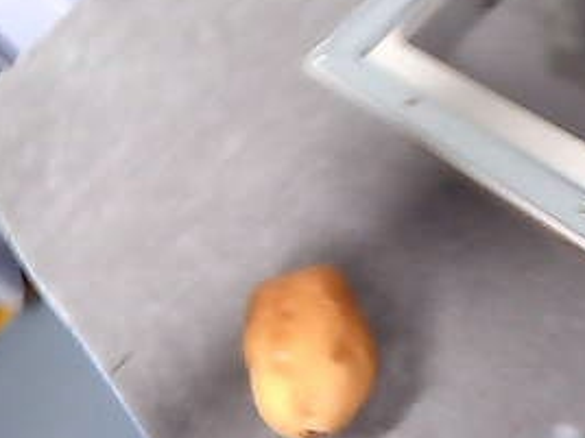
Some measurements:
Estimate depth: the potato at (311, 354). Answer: 45.4cm.
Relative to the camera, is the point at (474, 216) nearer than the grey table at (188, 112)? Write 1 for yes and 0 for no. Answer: 1
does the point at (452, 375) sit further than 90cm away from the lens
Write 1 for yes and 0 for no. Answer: 0
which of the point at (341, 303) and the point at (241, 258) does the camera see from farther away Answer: The point at (241, 258).
